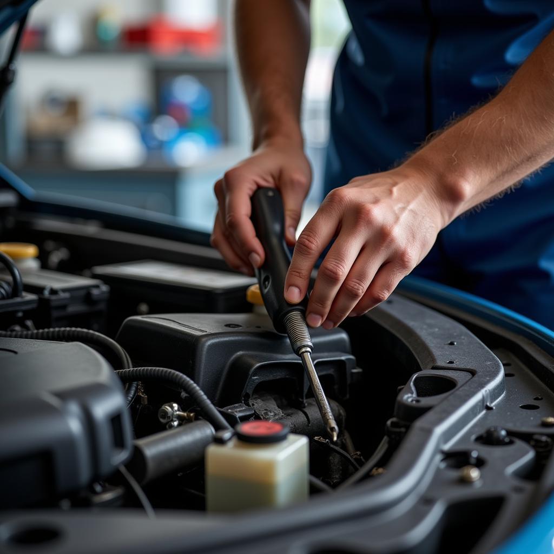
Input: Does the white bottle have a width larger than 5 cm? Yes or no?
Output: Yes
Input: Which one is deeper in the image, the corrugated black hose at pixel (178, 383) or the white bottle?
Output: The corrugated black hose is further.
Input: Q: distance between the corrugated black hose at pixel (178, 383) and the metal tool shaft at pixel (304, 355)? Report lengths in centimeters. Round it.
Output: Straight line: 15 cm.
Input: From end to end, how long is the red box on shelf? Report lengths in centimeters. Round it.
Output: Roughly 39 cm.
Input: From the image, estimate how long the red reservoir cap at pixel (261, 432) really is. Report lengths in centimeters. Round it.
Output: About 4 cm, I think.
